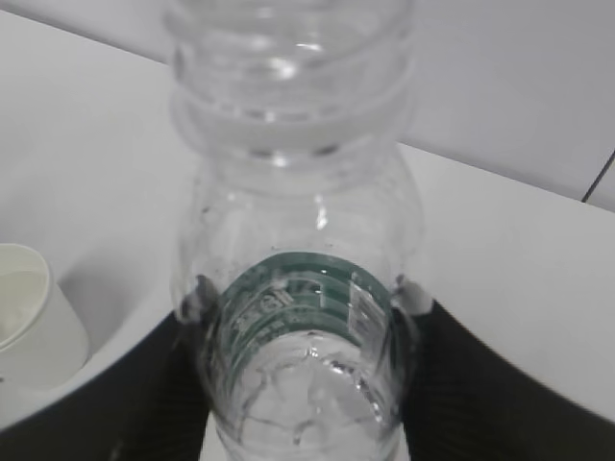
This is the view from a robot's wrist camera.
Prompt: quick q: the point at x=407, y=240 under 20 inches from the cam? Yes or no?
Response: yes

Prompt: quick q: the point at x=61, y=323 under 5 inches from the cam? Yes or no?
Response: no

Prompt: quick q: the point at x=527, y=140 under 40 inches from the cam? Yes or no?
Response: yes

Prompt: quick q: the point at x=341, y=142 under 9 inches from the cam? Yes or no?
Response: no

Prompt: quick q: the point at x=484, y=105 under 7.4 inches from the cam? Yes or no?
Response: no

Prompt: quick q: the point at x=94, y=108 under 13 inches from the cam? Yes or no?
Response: no

